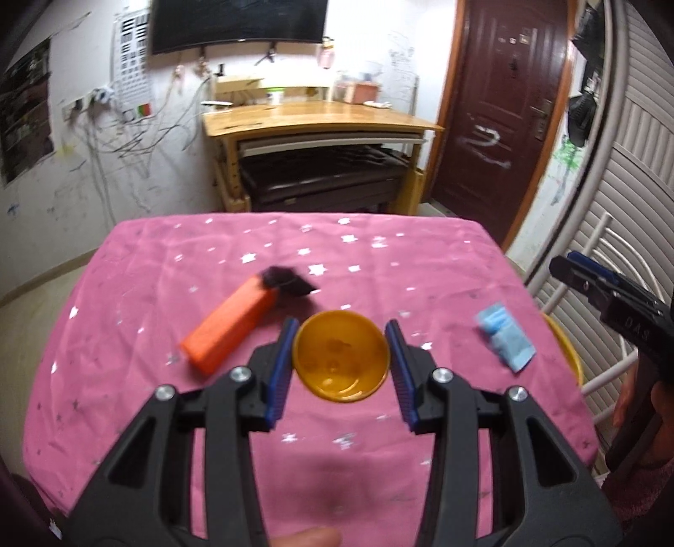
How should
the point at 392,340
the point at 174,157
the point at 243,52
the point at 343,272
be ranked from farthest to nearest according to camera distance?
1. the point at 174,157
2. the point at 243,52
3. the point at 343,272
4. the point at 392,340

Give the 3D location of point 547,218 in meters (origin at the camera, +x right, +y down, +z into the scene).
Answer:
(1.220, -0.276, 1.155)

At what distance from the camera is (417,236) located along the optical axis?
327 millimetres

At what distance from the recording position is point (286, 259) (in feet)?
0.888

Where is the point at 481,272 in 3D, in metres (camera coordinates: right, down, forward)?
(0.172, 0.009, 0.287)

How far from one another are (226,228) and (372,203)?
3.726ft

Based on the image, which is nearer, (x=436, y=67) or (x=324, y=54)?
(x=324, y=54)

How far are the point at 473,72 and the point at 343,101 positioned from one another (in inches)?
38.03

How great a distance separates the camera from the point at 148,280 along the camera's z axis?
0.731 feet

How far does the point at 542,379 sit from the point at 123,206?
72.31 inches

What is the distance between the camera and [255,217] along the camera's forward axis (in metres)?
0.322

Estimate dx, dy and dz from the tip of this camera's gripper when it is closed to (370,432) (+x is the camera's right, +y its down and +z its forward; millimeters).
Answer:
(20, 79, 19)

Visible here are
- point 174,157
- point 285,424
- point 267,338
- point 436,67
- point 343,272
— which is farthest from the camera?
point 436,67

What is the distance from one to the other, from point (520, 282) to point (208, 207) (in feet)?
5.434

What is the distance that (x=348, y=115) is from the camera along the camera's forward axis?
1056 mm

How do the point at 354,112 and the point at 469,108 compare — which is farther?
the point at 469,108

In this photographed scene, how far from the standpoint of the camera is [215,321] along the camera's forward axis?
177mm

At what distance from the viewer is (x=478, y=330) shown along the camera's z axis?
0.730ft

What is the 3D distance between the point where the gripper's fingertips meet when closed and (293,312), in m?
0.099

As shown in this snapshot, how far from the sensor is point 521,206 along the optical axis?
130.0 centimetres

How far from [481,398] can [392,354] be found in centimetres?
4.1

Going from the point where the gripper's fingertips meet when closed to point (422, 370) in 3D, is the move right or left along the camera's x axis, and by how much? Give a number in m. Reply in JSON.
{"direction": "right", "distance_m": 0.028}

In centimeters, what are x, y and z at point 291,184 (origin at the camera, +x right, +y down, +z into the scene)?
(-20.3, -33.2, 101.3)

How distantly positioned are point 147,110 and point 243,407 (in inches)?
61.07

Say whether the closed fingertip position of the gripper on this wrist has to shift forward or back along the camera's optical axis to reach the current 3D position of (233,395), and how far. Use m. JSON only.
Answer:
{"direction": "back", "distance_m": 0.066}

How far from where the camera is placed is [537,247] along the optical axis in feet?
4.166
